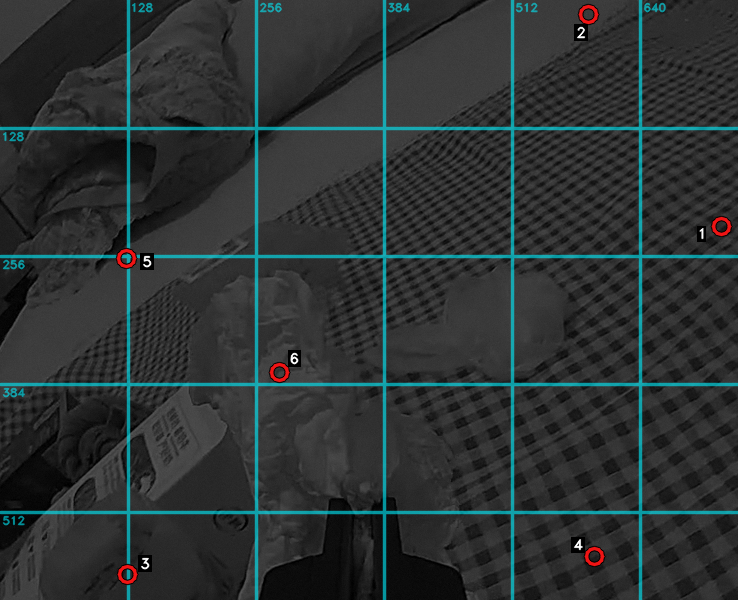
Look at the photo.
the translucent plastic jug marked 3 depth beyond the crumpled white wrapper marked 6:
0.068 m.
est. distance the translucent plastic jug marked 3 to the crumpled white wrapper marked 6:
0.138 m.
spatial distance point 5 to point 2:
0.827 m.
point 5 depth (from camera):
0.954 m.
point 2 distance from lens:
0.734 m.
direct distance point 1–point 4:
0.213 m.
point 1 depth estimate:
0.304 m.
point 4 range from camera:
0.204 m.
